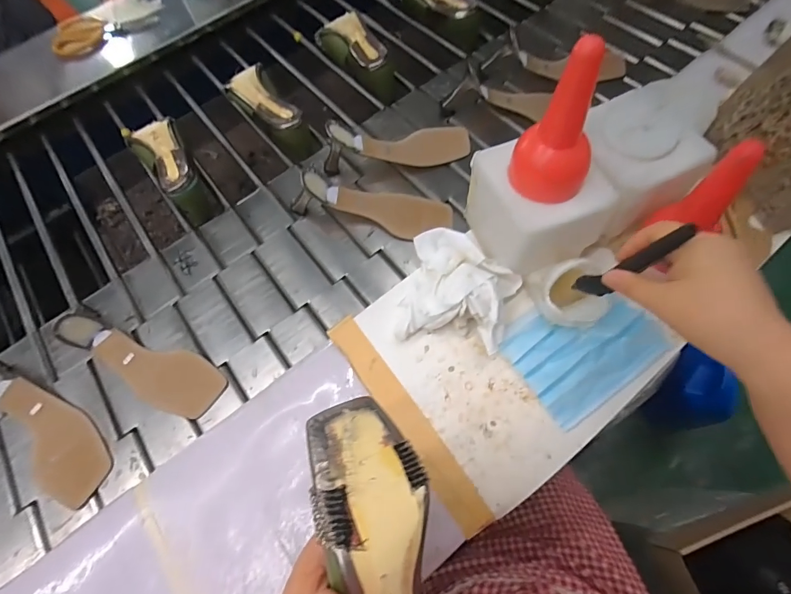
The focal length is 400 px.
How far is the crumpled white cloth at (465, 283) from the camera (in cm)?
44.6
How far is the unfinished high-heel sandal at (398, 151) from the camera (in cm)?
62.6
